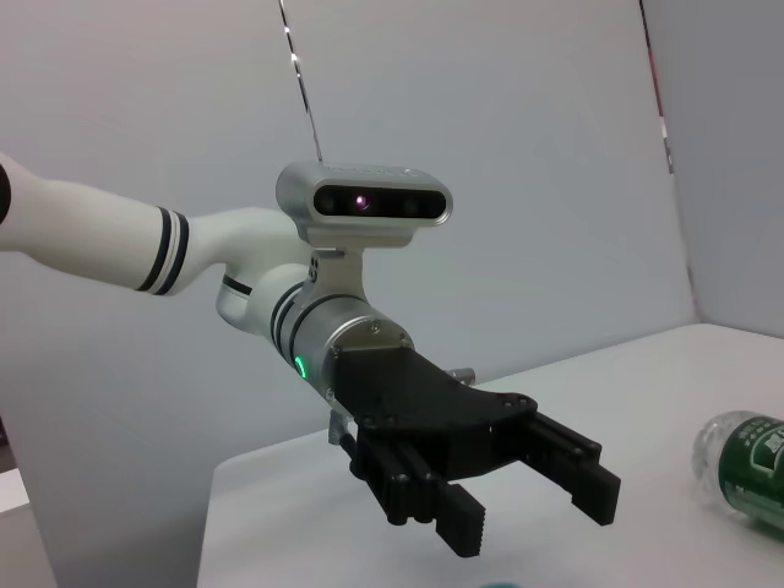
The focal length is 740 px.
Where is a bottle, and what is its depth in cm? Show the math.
Location: (747, 472)
Edge pixels: (737, 410), (737, 520)
Size in pixels = 520 - 410 = 110 px
True size ≈ 6.6 cm
Depth = focal length * true size / size in pixels = 740 * 6.6 / 110 = 44.4 cm
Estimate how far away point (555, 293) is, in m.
0.87
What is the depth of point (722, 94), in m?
0.76
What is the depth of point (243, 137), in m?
0.80
